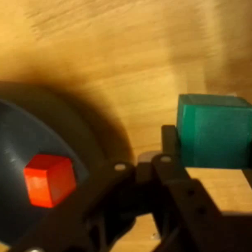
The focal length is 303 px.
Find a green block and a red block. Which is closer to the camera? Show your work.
Green block: pixel (217, 134), depth: about 14.7 cm
Red block: pixel (49, 180), depth: about 27.5 cm
Compare the depths: 14.7 < 27.5
Answer: green block
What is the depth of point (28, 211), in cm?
31.0
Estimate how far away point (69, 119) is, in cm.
21.8
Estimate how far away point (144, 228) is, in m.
0.324
